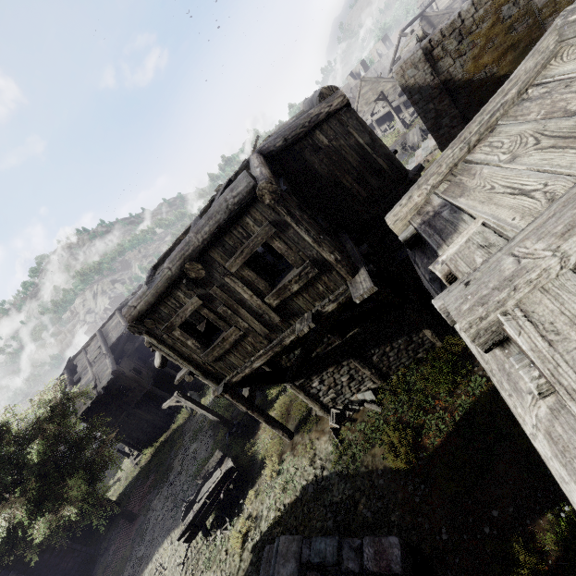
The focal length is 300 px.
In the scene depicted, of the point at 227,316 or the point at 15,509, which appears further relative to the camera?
the point at 15,509

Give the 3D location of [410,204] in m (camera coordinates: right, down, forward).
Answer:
(1.49, -1.02, 3.61)

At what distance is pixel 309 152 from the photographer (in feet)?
24.1

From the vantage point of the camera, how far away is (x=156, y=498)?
1872 cm

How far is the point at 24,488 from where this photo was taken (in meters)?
13.8

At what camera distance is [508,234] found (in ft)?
6.90

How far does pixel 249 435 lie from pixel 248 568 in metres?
5.88

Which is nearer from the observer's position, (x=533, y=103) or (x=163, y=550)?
(x=533, y=103)

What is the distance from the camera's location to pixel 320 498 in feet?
30.2

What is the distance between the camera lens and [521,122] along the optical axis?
2671 millimetres

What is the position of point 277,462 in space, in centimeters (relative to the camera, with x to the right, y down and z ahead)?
(-41, 708, 1192)

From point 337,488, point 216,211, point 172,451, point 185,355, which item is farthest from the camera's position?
point 172,451

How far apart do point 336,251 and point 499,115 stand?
340cm

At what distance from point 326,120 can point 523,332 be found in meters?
6.94

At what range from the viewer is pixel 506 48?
11.5 meters

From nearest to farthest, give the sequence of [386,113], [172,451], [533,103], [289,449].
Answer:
[533,103] → [289,449] → [172,451] → [386,113]

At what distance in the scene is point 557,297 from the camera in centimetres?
151

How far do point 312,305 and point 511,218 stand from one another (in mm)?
4805

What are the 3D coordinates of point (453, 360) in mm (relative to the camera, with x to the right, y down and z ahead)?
(5079, 2215, 9021)

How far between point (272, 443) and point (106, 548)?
56.0 ft

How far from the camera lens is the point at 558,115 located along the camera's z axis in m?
2.35

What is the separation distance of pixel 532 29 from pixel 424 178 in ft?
43.7

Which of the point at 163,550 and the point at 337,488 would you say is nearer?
the point at 337,488
